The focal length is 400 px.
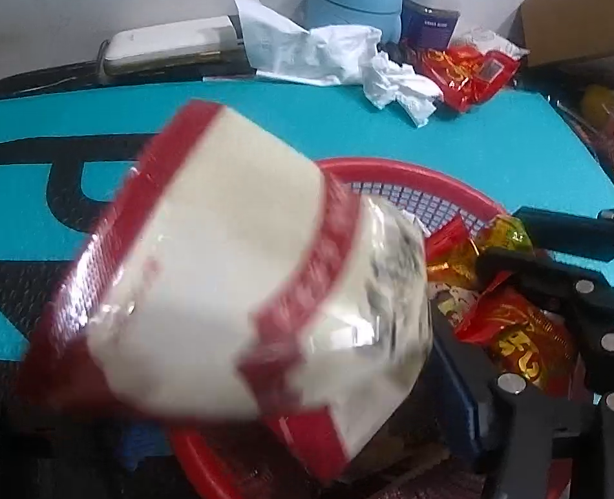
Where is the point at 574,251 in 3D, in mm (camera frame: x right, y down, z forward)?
(119, 4, 149)

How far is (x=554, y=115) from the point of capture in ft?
1.138

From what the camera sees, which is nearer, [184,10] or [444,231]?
[444,231]

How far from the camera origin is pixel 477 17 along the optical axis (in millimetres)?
387

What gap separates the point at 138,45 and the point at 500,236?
304mm

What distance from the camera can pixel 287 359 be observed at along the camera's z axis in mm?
74

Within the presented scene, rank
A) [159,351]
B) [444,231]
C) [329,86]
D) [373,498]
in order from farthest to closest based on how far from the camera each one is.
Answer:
[329,86], [444,231], [373,498], [159,351]

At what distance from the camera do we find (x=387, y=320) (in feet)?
0.284

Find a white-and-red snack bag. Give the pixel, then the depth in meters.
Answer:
[234,280], 0.071 meters

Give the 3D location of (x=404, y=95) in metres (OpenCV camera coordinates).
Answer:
(0.077, -0.119, 0.289)

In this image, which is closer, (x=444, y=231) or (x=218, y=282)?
(x=218, y=282)

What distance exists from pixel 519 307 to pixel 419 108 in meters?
0.213

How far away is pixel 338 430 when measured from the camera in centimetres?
8.0

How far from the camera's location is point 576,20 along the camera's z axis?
0.316 m

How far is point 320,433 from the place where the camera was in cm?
7.8

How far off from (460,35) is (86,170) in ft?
1.293

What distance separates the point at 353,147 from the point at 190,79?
0.470ft

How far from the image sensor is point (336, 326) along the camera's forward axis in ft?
0.261

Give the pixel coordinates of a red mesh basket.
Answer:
[397,178]
